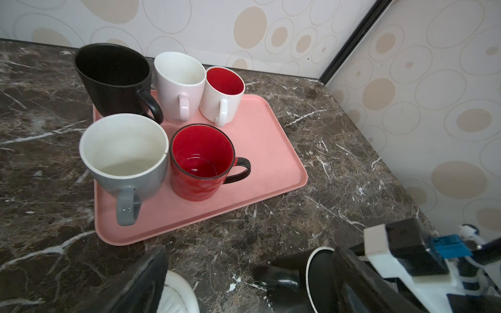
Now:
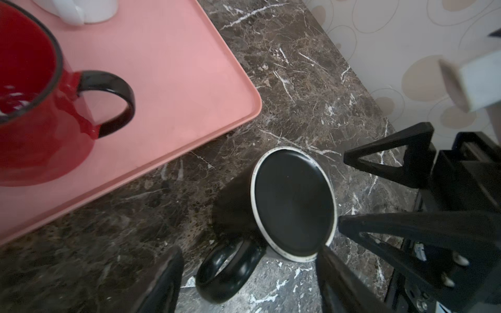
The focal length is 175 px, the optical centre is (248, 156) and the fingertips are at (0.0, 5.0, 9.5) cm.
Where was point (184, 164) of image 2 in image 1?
[257, 207]
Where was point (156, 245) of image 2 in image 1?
[239, 252]
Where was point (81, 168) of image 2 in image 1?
[210, 198]
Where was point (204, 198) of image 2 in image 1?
[266, 232]
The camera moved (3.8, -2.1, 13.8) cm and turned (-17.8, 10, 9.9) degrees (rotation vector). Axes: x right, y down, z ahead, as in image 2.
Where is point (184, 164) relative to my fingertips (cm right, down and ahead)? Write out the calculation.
Match in image 1: (257, 207)
Lens distortion: small
Corrected for the turn = (257, 207) rotated by (17.8, -10, -9.9) degrees = (230, 152)
Parallax in x = 230 - 184 = 46 px
Pixels from centre = 230 - 248 = -18 px
Depth = (focal length × move right - pixels from centre × move ahead) / parallax = (175 × 3.8 - (-18) × 13.8) / 46 = (665 - (-248.4)) / 46 = 913.4 / 46 = 19.9 cm
Right of the camera = (x - centre x) × depth / focal length = (184 - 248) × 19.9 / 175 = -7.3 cm
Down from the camera = (y - centre y) × depth / focal length = (164 - 156) × 19.9 / 175 = 0.9 cm
Offset = (right, down, depth) - fingertips = (-7.3, 0.9, 19.9) - (0.0, 5.0, 9.5) = (-7.3, -4.1, 10.4) cm
Between the fingers? no
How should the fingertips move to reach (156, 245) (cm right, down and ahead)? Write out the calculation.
Match in image 1: (239, 252)
Lens distortion: small
Corrected for the turn = (239, 252) rotated by (17.8, -10, -9.9) degrees = (221, 194)
Parallax in x = 221 - 156 = 65 px
Pixels from centre = 221 - 248 = -27 px
Depth = (focal length × move right - pixels from centre × move ahead) / parallax = (175 × 3.8 - (-27) × 13.8) / 65 = (665 - (-372.6)) / 65 = 1037.6 / 65 = 16.0 cm
Right of the camera ≈ -8.4 cm
Down from the camera ≈ 7.6 cm
Offset = (right, down, depth) - fingertips = (-8.4, 7.6, 16.0) - (0.0, 5.0, 9.5) = (-8.4, 2.6, 6.5) cm
Between the fingers? no
